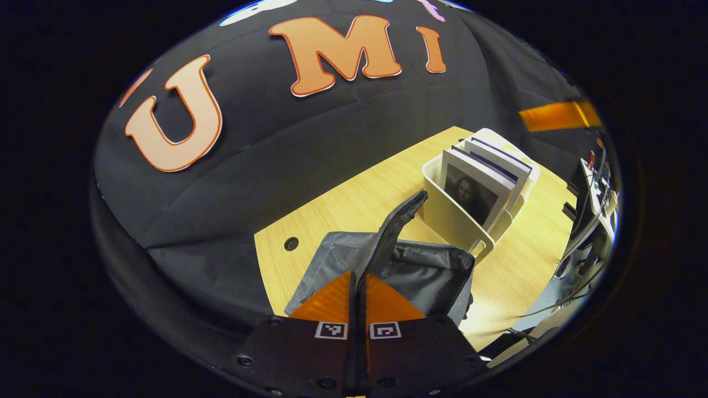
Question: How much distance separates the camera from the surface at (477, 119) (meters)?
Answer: 0.847m

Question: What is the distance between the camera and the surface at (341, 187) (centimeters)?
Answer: 69.9cm

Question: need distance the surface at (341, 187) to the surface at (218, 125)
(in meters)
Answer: 0.511m

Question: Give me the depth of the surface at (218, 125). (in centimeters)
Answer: 30.7cm

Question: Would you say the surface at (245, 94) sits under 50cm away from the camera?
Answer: yep

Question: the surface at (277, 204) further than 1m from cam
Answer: nope

